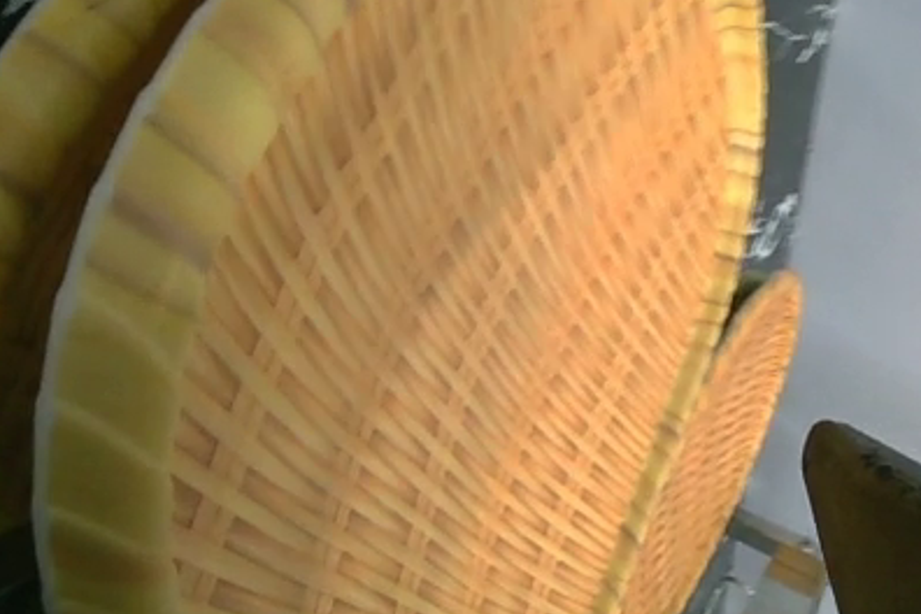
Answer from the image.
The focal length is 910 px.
jaw tip to the top woven plate at (440, 294) distance:
3.9 cm
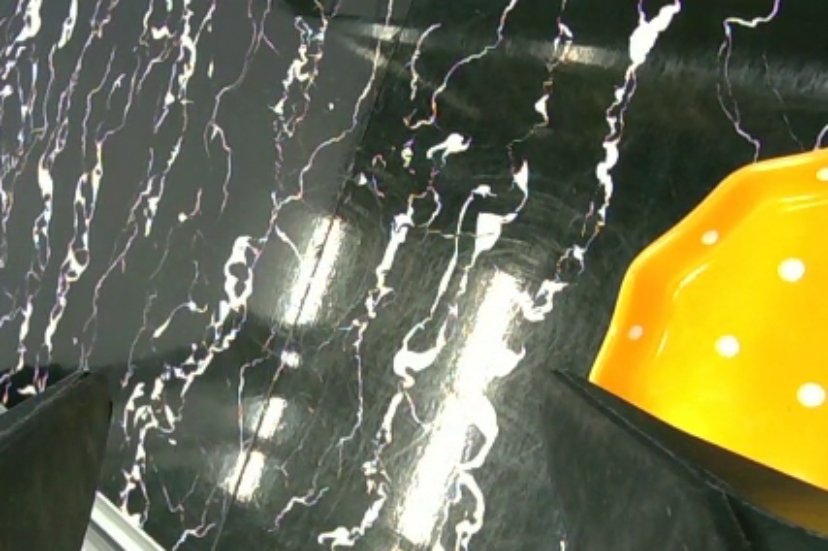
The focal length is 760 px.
jaw tip to the orange dotted plate at (809, 340) distance:
21.6 cm
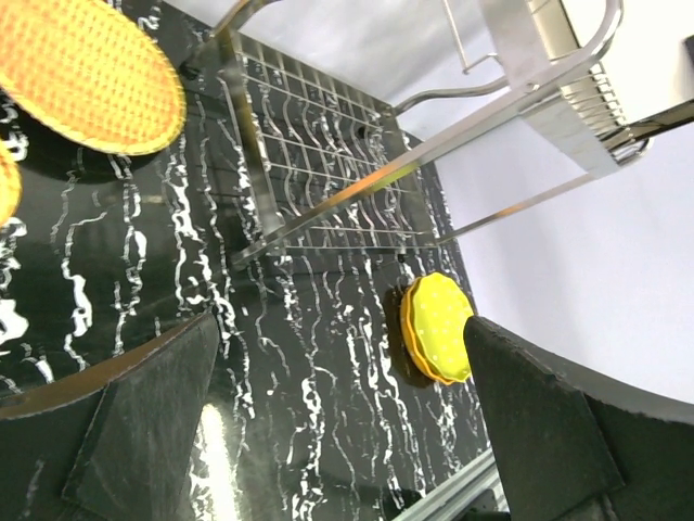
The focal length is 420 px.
jaw tip to the round woven plate at (86, 72) distance:
41.3 cm
